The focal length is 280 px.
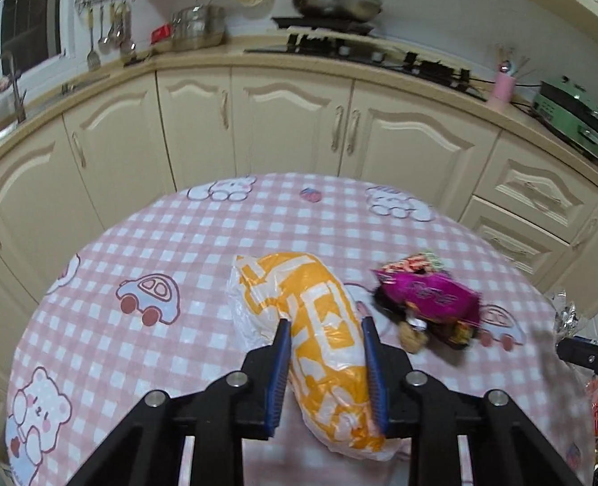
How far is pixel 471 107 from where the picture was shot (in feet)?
1.69

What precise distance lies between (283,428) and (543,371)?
0.23 m

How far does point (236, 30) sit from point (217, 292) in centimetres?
150.2

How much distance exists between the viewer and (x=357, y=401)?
9.0 cm

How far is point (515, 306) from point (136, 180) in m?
1.27

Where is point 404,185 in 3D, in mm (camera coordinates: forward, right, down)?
(759, 307, -171)

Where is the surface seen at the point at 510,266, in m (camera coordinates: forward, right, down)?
(0.243, 0.237, 0.023)

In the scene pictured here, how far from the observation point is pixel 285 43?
928 millimetres

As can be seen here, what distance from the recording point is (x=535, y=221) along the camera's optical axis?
0.59 m

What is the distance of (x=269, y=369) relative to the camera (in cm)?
8.5

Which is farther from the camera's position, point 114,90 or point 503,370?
point 114,90

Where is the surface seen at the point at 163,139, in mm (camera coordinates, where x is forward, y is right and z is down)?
(1069, -614, -463)

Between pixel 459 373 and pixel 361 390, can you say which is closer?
pixel 361 390

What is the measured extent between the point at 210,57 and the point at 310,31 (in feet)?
1.10

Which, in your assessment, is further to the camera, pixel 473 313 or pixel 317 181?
pixel 317 181

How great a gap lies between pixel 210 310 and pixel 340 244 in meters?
0.13

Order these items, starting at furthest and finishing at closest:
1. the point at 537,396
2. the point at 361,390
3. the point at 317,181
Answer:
the point at 317,181 → the point at 537,396 → the point at 361,390

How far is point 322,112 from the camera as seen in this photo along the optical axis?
727mm

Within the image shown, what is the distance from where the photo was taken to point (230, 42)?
3.735 feet

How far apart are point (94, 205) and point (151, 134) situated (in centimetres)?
37.9

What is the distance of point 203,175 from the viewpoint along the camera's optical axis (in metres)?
1.12

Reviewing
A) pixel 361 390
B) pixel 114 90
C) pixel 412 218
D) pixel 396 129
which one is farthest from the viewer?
pixel 114 90

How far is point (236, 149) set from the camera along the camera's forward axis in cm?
94.9
